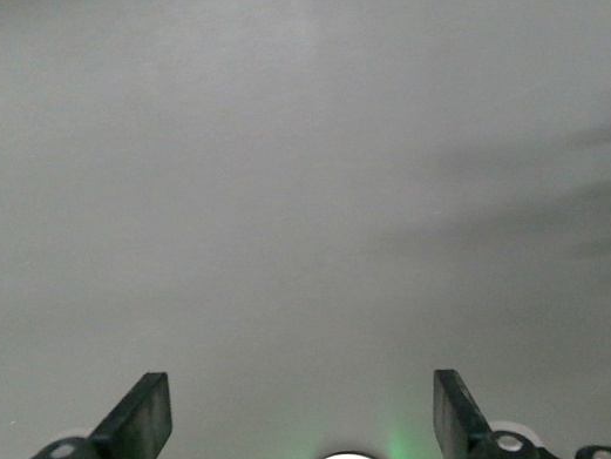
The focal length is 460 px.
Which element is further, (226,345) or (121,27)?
(226,345)

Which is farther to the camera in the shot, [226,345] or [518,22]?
[226,345]

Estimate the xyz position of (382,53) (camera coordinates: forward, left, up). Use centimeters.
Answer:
(52.7, -9.1, 20.6)

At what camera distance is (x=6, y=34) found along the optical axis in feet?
1.936

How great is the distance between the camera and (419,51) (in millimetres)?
520

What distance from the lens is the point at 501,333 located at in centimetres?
63.0

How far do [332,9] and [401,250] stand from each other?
12.24 inches

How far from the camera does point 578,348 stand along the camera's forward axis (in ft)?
2.029

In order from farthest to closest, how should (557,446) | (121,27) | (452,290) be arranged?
(557,446)
(452,290)
(121,27)

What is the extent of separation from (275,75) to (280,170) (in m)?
0.118

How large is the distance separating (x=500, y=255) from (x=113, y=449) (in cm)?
56.5

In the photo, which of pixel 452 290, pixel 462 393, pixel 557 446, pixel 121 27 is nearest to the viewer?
pixel 462 393

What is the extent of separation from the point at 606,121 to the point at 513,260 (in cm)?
20.1

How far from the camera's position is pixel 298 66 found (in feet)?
1.796

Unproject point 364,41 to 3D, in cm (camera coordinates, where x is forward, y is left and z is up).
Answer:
(52.6, -6.9, 21.9)

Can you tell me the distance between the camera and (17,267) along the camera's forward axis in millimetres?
714

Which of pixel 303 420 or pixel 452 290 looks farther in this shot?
pixel 303 420

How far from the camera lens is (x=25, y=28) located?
0.583 metres

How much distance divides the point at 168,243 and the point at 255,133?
0.682ft

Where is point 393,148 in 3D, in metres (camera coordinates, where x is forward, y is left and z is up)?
(0.563, -0.110, 0.101)

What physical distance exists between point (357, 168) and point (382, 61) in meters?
0.132

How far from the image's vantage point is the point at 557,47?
49.6cm

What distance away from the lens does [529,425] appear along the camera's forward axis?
67.6 cm
